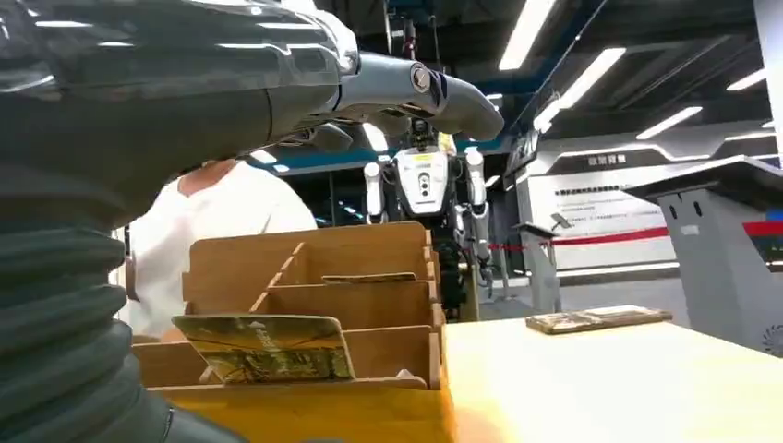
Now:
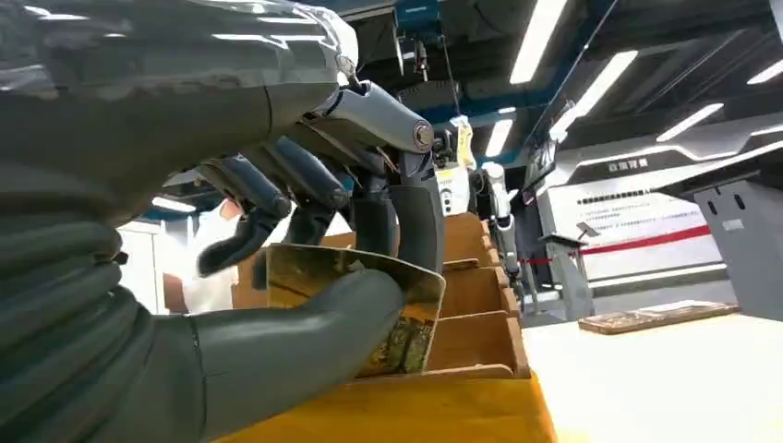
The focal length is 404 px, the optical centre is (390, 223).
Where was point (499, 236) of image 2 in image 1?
[473, 223]
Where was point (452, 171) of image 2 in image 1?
[432, 155]
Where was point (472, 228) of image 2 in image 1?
[418, 236]
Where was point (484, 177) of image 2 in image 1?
[463, 164]
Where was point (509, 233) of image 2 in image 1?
[483, 220]
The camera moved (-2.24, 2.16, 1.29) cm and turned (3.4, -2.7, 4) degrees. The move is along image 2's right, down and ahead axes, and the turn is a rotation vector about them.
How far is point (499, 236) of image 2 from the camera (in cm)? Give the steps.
Same point in image 1: (473, 223)
Lens distortion: small
Without the rotation = (473, 223) rotated by (-3.4, 2.7, -4) degrees = (494, 241)
Disparity in x = 494 - 499 = -5 px, too small to triangulate
Estimated depth ≈ 189.5 cm
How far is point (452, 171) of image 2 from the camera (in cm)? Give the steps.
Same point in image 1: (432, 155)
Lens distortion: small
Without the rotation = (432, 155) rotated by (-3.4, 2.7, -4) degrees = (447, 176)
Disparity in x = 447 - 452 = -5 px, too small to triangulate
Estimated depth ≈ 192.5 cm
